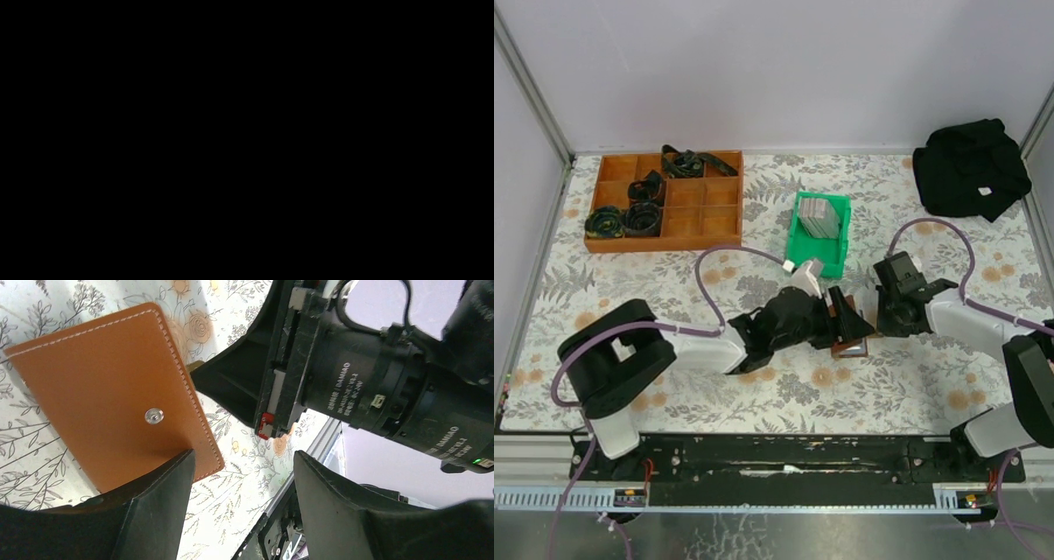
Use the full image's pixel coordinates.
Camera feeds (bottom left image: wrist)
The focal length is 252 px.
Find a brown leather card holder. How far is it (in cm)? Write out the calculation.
Pixel: (106, 391)
Edges: (57, 432), (191, 379)
Size in pixels = √((191 - 57)² + (432 - 379)²) = 144 px
Actual size ≈ 7.4 cm
Distance = focal length × actual size / size in pixels = 252 × 7.4 / 144 = 13.0 cm
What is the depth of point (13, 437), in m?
0.127
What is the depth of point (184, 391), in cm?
13.6
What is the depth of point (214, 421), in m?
0.251
